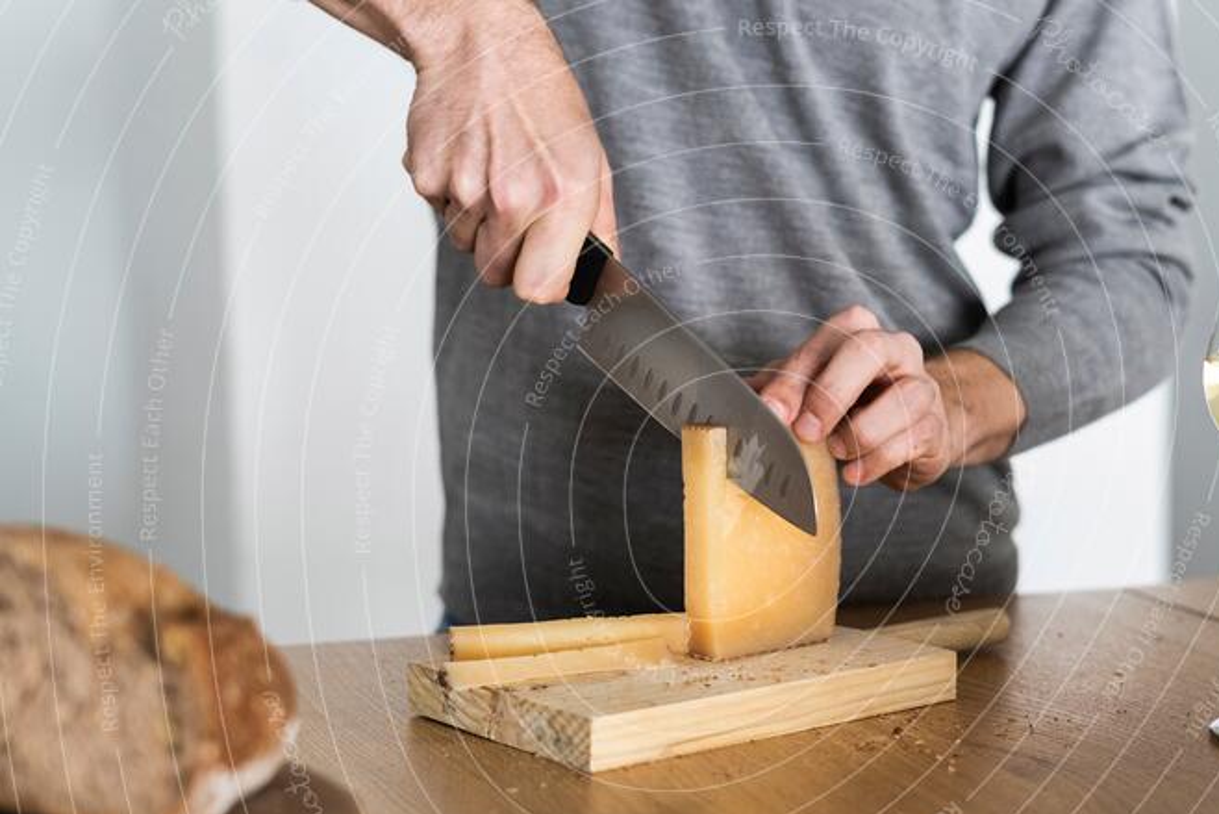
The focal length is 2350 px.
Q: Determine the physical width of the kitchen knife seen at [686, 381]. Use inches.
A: Around 1.6 inches
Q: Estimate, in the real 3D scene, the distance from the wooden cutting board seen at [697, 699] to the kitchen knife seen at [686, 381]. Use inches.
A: Around 7.3 inches
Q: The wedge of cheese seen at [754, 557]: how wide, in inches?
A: Around 2.9 inches
